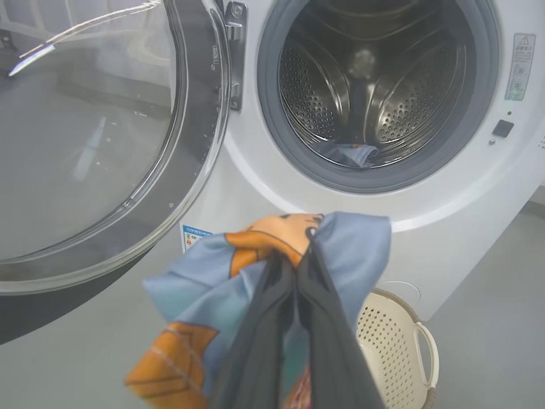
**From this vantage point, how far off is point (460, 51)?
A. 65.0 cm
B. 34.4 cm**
B

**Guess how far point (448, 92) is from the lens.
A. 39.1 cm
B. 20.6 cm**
A

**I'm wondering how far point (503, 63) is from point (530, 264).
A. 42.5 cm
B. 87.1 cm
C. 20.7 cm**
B

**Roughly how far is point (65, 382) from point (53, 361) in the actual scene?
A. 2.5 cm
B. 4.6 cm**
B

